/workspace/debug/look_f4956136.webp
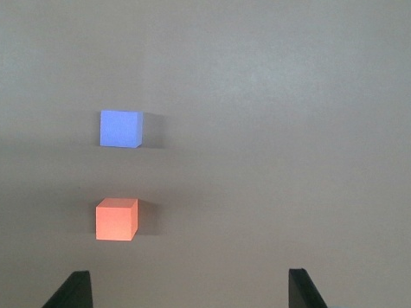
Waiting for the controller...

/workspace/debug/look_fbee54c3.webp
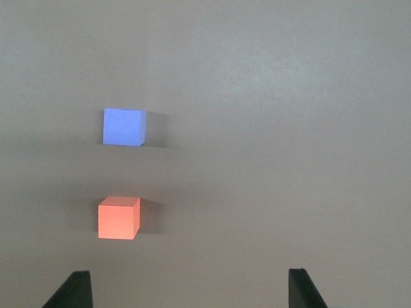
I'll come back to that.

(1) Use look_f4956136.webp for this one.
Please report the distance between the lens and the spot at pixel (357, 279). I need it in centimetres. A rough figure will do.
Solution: Approximately 67 cm.
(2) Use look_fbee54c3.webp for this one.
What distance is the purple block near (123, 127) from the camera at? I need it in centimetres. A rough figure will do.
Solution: Approximately 56 cm.
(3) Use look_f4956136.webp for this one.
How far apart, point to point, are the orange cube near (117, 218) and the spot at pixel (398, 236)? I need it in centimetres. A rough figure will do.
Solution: Approximately 55 cm.
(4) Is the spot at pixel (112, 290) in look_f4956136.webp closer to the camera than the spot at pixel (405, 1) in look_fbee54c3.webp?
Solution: No.
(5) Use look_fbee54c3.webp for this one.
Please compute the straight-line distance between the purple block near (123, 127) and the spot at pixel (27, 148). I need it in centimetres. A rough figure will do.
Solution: Approximately 21 cm.
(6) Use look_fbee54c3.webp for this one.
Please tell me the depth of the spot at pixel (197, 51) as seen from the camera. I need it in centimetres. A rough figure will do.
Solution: Approximately 60 cm.
